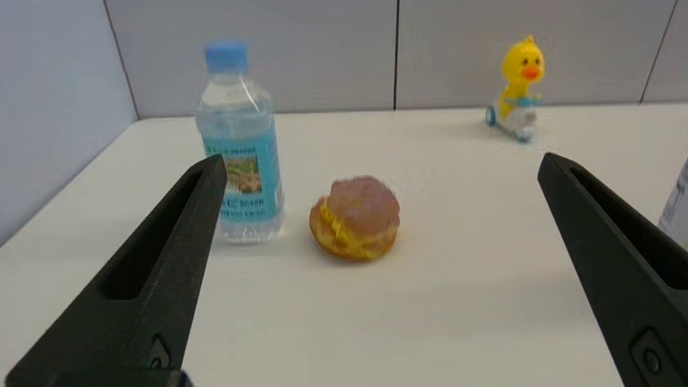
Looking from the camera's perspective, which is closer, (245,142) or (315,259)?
(245,142)

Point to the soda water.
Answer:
[240,147]

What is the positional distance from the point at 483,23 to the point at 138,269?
0.62 m

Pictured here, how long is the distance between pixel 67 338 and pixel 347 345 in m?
0.24

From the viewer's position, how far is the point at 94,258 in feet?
1.23

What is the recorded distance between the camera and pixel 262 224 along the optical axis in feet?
1.24

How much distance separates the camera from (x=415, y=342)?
28.7cm

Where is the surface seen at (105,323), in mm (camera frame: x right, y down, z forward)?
(-39, 21, 68)

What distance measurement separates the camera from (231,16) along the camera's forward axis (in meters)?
0.58

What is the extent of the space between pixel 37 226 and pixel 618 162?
64.5 cm

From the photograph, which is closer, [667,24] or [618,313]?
[618,313]

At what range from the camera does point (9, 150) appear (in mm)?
409

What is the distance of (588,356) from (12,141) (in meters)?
0.53

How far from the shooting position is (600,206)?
96 mm

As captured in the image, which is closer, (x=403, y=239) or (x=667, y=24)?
(x=403, y=239)

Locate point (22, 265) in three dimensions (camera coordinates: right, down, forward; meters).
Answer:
(-0.281, 0.063, 0.370)

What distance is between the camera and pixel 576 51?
61.0cm

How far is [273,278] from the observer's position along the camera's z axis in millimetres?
346
